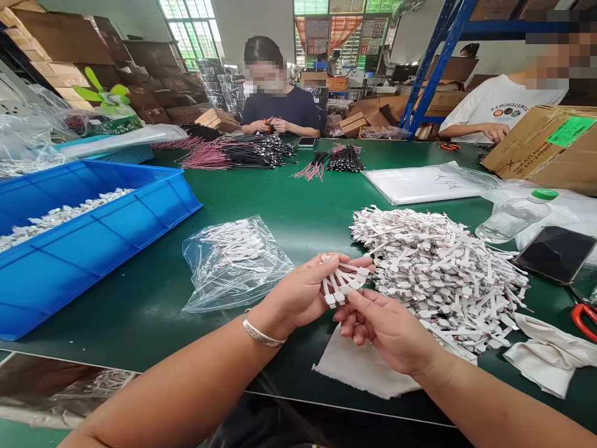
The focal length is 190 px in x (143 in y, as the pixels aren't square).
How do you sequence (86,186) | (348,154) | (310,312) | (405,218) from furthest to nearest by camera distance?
(348,154), (86,186), (405,218), (310,312)

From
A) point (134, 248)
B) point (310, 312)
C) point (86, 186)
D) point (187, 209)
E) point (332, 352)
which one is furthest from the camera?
point (86, 186)

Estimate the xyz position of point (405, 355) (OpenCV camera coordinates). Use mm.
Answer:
(103, 165, 180)

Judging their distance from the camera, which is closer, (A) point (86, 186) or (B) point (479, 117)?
(A) point (86, 186)

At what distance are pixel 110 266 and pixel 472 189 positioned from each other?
0.906 m

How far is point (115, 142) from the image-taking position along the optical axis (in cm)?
71.3

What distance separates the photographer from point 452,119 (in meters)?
0.922

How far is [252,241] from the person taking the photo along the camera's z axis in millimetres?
417

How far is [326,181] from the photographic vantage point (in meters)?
0.640

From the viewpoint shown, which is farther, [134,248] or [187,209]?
[187,209]

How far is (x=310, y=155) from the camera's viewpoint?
859 mm

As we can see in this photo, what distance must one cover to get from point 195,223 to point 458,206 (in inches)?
27.52

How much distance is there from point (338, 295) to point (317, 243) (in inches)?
7.52

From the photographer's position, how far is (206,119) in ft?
7.774

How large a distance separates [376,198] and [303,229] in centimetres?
27.2

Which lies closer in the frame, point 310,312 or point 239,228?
point 310,312

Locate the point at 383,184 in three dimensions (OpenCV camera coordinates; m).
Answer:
(0.267, -0.163, 0.582)

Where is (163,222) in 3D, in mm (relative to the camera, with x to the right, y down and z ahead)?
(-297, -4, 454)

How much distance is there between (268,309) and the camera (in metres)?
0.208

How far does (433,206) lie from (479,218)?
0.141 m

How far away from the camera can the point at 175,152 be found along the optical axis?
3.226ft

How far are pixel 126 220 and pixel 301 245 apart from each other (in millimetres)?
336

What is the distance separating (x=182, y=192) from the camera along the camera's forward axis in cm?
47.2
